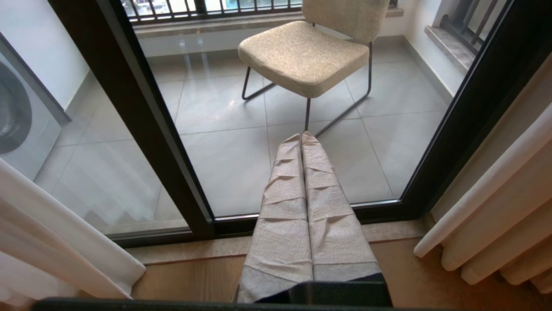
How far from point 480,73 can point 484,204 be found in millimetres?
372

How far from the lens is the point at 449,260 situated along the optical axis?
100.3 centimetres

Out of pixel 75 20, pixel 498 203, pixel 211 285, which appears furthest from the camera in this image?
pixel 211 285

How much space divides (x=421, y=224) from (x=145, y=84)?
1.090 meters

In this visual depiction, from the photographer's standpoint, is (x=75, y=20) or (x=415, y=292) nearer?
(x=75, y=20)

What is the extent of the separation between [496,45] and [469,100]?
15.8 cm

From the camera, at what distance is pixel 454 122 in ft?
2.673

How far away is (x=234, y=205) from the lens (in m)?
1.181

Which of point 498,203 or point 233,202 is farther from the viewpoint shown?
point 233,202

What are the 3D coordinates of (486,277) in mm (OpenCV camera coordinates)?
(754, 399, 1029)

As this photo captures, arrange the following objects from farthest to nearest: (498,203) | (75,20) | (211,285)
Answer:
(211,285) > (498,203) > (75,20)

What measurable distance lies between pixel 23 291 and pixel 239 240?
0.672m

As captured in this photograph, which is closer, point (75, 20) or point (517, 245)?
point (75, 20)

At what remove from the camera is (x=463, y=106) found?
2.530ft

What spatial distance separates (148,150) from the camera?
74.8cm

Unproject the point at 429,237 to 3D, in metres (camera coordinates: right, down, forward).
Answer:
(0.515, 0.241, 0.964)

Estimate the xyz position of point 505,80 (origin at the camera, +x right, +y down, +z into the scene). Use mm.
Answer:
(548, -211, 676)

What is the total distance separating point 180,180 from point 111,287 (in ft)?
1.366

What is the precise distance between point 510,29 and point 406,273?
81.3 cm

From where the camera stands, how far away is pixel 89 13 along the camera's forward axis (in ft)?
1.618

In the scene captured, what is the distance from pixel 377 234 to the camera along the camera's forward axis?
44.43 inches

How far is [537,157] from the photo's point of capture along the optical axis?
0.632 m

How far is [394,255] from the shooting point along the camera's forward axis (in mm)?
1079
